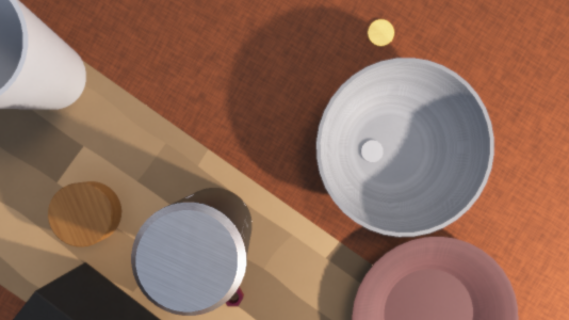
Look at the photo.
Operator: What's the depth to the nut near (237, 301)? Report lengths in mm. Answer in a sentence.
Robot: The photo places the nut near (237, 301) at a depth of 325 millimeters.
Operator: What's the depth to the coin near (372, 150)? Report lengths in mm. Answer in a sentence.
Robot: The photo places the coin near (372, 150) at a depth of 333 millimeters.
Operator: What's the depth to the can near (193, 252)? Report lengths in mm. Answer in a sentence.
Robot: The photo places the can near (193, 252) at a depth of 209 millimeters.
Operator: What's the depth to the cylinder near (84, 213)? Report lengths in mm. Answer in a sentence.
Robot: The photo places the cylinder near (84, 213) at a depth of 303 millimeters.
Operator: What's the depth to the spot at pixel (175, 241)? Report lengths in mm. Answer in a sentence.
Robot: The photo places the spot at pixel (175, 241) at a depth of 208 millimeters.
